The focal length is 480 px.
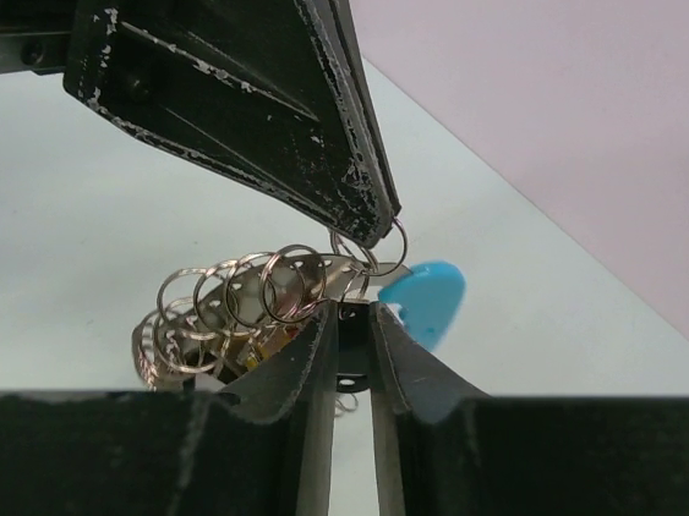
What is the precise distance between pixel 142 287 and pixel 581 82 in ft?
1.91

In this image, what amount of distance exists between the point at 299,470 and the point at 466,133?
0.77 m

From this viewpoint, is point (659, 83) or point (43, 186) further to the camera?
point (659, 83)

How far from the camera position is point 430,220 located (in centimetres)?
61.6

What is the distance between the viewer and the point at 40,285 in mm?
398

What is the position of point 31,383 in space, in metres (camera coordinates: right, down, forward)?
(-0.228, 0.091, 0.350)

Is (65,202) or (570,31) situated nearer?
(65,202)

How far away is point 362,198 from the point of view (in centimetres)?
13.5

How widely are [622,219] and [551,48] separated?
24.9 centimetres

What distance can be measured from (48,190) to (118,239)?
8.7 centimetres

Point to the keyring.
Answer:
[430,297]

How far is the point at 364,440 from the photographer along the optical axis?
400 millimetres

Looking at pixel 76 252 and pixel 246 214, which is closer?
pixel 76 252

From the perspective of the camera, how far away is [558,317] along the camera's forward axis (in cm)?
57.7

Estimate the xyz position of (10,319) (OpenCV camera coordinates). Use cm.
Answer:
(-25.9, 4.8, 37.3)

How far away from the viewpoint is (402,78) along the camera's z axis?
813 mm

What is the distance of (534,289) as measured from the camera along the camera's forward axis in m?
0.59

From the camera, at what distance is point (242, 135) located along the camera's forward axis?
0.431 ft
